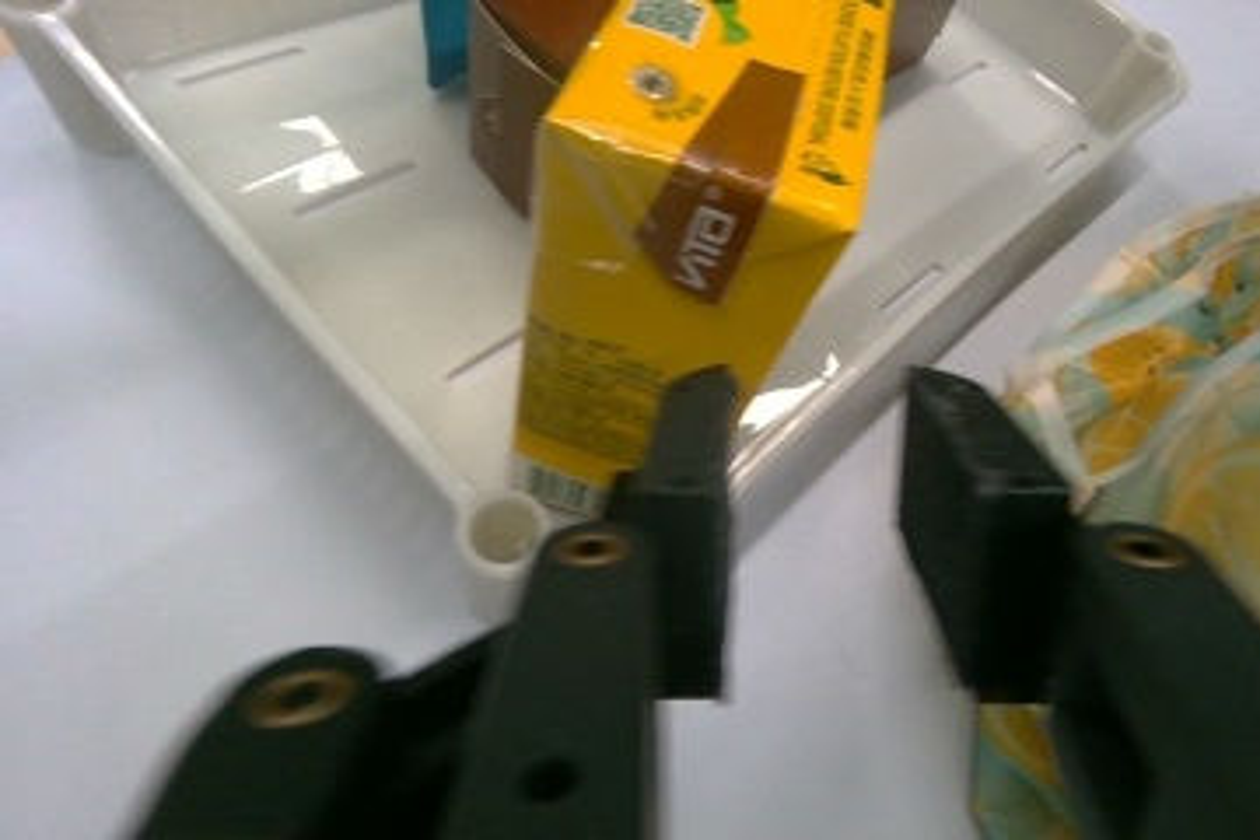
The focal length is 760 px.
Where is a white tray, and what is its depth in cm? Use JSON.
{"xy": [264, 96], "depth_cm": 21.4}
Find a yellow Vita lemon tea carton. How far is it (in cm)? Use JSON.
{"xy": [708, 127], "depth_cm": 9.5}
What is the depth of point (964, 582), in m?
0.08
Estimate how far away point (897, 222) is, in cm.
25.9
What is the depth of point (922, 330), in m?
0.24
